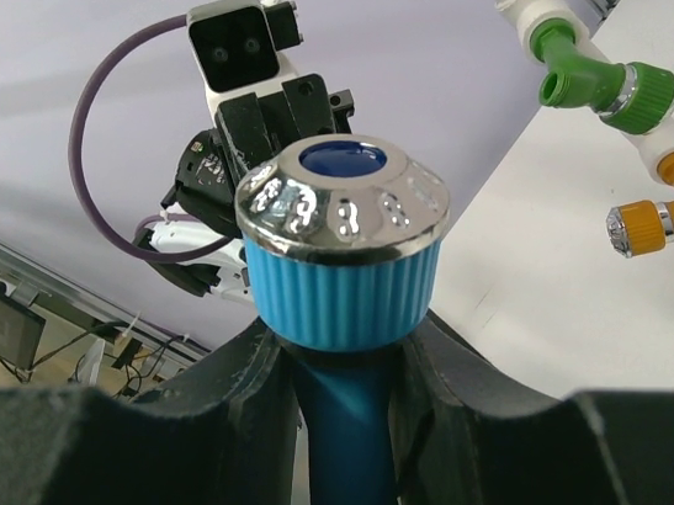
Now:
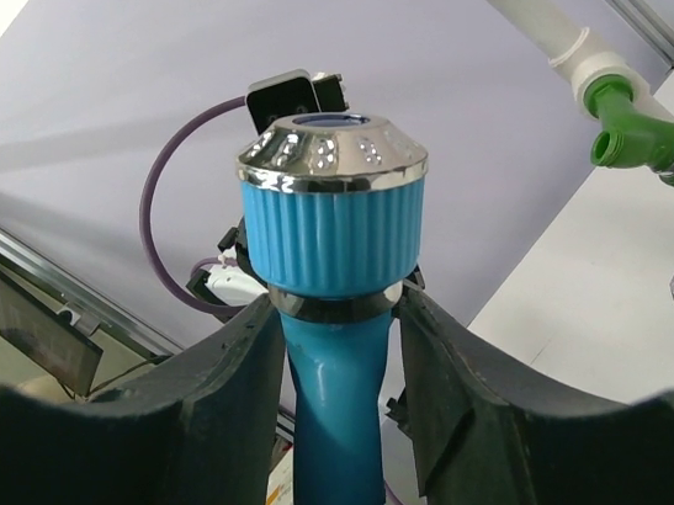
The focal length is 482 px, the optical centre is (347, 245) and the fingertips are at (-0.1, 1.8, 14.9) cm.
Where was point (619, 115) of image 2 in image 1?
[564, 57]
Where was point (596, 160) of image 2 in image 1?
[545, 100]
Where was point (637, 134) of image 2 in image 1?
[581, 75]
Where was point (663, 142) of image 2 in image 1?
[604, 83]
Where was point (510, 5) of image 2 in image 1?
out of view
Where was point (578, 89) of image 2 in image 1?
[524, 33]
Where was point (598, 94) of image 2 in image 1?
[543, 37]
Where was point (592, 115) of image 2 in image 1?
[537, 58]
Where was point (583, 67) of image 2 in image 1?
[529, 10]
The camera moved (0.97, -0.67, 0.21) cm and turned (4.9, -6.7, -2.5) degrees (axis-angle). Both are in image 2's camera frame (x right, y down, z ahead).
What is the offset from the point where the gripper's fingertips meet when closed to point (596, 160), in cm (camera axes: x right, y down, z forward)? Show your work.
In image 1: (545, 100)
Lens distortion: small, but the point shifts too little to triangulate reliably
Estimated depth ≈ 24.2 cm
Right of the camera = (x - centre x) × depth / focal length = (596 - 347) × 24.2 / 482 = 12.5 cm
Down from the camera = (y - centre y) × depth / focal length = (160 - 245) × 24.2 / 482 = -4.3 cm
From the fingertips = (right, down, depth) - fingertips = (12.5, -4.3, 24.2) - (-0.1, 1.8, 14.9) = (12.6, -6.1, 9.3) cm
Between the fingers? no
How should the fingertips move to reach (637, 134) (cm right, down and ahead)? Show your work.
In image 1: (581, 75)
Lens distortion: small, but the point shifts too little to triangulate reliably
Estimated depth ≈ 24.2 cm
Right of the camera = (x - centre x) × depth / focal length = (637 - 347) × 24.2 / 482 = 14.6 cm
Down from the camera = (y - centre y) × depth / focal length = (134 - 245) × 24.2 / 482 = -5.6 cm
From the fingertips = (right, down, depth) - fingertips = (14.6, -5.6, 24.2) - (-0.1, 1.8, 14.9) = (14.7, -7.4, 9.3) cm
Between the fingers? no
